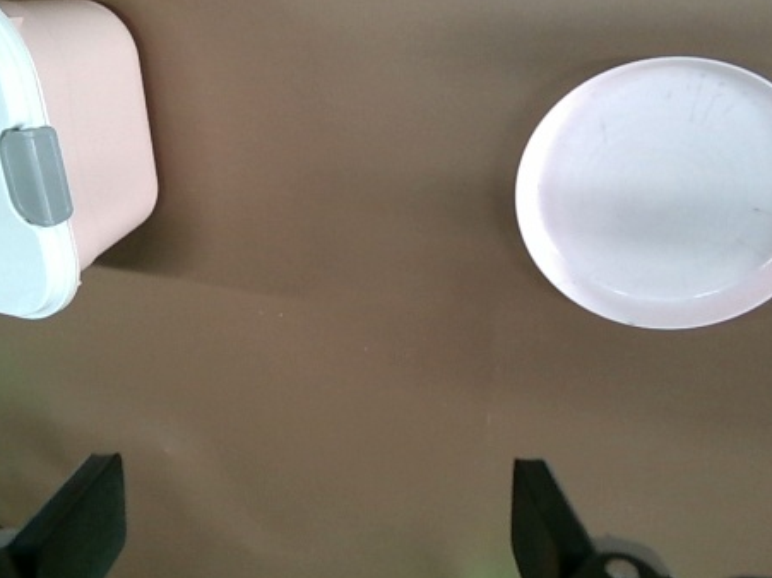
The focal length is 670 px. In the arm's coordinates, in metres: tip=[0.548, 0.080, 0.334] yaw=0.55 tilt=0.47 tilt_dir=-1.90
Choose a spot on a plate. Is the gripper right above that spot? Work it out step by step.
Plate: at (675, 180)
Spot straight below the gripper: (527, 134)
Offset right in the picture ≈ 0.097 m
Offset up in the picture ≈ -0.021 m
Picture right, in the arm's axes = (cos(yaw), sin(yaw)) = (cos(0.55), sin(0.55)) = (0.853, 0.523)
Picture up, in the arm's axes = (-sin(yaw), cos(yaw)) = (-0.523, 0.853)
Move = offset right * picture right + offset up * picture up = 0.097 * (0.853, 0.523) + (-0.021) * (-0.523, 0.853) = (0.094, 0.033) m
Goal = tip + move = (0.548, 0.080) + (0.094, 0.033) = (0.642, 0.113) m
Length of the move = sqrt(0.094^2 + 0.033^2) = 0.100 m
Lined up (within 0.02 m)? 0.100 >= 0.02, so no
